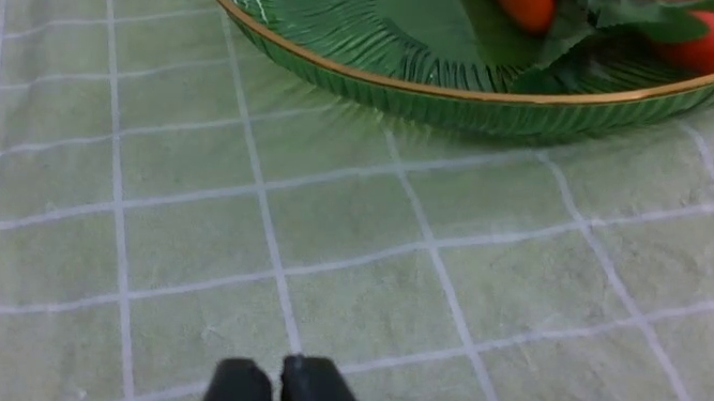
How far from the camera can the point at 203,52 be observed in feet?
1.236

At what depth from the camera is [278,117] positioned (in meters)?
0.347

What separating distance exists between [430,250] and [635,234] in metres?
0.062

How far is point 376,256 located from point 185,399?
7.5 centimetres

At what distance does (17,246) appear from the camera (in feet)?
0.977

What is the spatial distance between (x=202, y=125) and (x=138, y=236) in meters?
0.058

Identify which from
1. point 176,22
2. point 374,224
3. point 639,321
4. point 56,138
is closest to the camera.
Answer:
point 639,321

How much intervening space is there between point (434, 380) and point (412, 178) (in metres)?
0.081

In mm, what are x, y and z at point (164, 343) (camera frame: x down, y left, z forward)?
(41, 55, 270)

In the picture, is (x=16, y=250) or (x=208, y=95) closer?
(x=16, y=250)

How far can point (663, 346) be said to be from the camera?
0.897ft

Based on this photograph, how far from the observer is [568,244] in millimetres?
302

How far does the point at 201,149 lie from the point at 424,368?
0.385ft

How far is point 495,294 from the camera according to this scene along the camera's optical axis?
11.29 inches

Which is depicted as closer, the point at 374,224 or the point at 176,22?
the point at 374,224

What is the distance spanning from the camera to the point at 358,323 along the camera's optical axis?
0.277m

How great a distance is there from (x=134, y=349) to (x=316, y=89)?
131 millimetres

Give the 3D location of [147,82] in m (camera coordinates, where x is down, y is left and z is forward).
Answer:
(-0.045, 0.080, 0.362)

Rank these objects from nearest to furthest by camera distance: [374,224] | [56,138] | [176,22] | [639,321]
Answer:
[639,321], [374,224], [56,138], [176,22]

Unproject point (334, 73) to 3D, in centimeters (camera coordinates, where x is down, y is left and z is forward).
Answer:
(-4.1, 0.7, 31.2)

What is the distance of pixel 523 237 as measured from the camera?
0.995ft

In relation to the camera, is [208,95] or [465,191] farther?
[208,95]

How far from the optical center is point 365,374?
10.40 inches
